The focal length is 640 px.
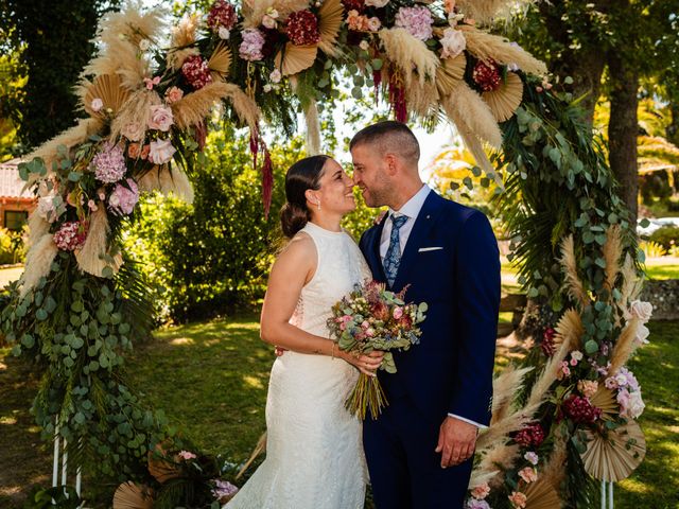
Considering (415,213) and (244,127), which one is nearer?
(415,213)

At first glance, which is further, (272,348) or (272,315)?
(272,348)

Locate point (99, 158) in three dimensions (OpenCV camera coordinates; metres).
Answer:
(-1.32, -0.53, 3.49)

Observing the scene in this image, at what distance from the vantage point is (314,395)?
3418mm

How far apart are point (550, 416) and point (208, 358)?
18.6 feet

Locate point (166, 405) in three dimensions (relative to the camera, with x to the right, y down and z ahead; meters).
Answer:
(-1.93, 1.68, 7.10)

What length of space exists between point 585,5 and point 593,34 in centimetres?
42

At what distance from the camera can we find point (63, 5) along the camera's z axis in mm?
7254

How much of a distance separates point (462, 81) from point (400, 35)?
19.2 inches

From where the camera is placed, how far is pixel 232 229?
1160cm

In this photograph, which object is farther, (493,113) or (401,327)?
(493,113)

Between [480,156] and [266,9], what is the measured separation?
1.46m

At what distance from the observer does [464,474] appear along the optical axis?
3037 millimetres

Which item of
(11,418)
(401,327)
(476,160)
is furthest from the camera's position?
(11,418)

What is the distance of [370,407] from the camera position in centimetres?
319

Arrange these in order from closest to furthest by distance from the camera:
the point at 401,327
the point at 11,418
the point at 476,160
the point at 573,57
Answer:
1. the point at 401,327
2. the point at 476,160
3. the point at 11,418
4. the point at 573,57

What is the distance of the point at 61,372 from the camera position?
3645 mm

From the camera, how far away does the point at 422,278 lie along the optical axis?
120 inches

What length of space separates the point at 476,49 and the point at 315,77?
933 mm

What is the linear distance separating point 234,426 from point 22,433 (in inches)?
80.5

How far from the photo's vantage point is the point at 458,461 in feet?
9.59

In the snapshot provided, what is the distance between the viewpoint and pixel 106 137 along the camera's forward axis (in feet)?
11.8

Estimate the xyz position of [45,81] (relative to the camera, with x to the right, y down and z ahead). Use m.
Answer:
(-3.35, -1.98, 7.27)
